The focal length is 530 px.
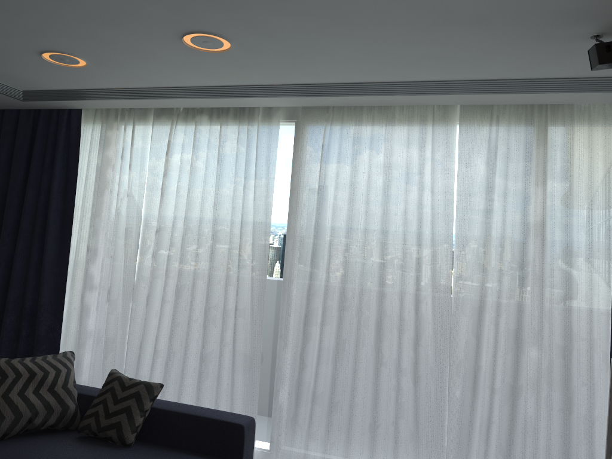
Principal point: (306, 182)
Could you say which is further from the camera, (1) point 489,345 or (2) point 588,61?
(1) point 489,345

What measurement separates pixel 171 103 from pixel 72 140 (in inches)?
41.2

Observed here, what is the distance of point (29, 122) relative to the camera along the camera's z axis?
4566 millimetres

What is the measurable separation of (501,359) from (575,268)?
0.72 metres

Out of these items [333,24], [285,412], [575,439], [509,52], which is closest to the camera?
[333,24]

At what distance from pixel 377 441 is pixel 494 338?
39.3 inches

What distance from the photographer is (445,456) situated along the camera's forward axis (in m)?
3.27

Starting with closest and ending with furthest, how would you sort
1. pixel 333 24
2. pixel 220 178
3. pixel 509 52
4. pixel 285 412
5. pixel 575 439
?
pixel 333 24
pixel 509 52
pixel 575 439
pixel 285 412
pixel 220 178

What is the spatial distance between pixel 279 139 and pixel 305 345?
5.02 ft

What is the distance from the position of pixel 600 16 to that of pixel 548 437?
2.43 m

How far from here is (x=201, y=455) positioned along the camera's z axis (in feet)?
10.0

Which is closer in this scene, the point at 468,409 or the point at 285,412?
the point at 468,409

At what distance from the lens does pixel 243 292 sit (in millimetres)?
3865

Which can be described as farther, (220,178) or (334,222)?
(220,178)

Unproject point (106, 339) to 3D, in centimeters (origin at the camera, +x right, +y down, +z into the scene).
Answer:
(-156, 122, 411)

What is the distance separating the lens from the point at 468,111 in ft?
11.6

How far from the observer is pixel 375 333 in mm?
3489

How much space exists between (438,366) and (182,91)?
2.49 m

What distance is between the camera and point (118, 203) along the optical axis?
4245 mm

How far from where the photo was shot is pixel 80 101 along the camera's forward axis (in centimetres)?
418

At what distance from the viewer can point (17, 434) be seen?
3.14m

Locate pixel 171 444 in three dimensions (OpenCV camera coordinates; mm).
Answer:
(-810, 1575, 3174)

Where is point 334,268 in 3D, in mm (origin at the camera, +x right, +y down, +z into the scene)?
(202, 596, 3672)
